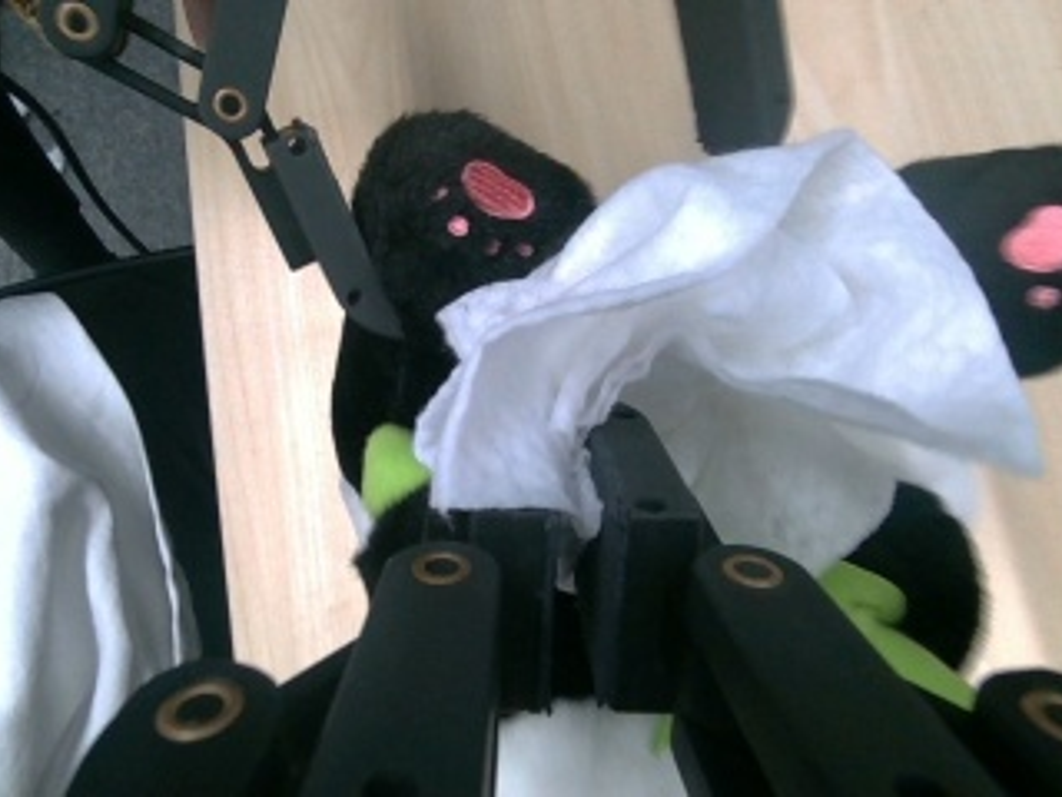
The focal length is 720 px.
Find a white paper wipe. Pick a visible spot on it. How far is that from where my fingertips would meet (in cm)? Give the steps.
Where the fingertips would meet: pixel (537, 453), depth ~ 11.2 cm
White paper wipe: pixel (758, 303), depth ~ 8.6 cm
Ahead = object depth - fingertip depth = 8.6 - 11.2 = -2.6 cm
Right of the fingertips ~ 2.4 cm
Down from the fingertips ~ -2.0 cm
Straight-line distance = sqrt(ahead**2 + right**2 + down**2) = sqrt((-2.6)**2 + 2.4**2 + (-2.0)**2) = 4.1 cm
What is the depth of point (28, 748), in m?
0.254
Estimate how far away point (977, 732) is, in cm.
5.5
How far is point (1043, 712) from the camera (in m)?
0.053
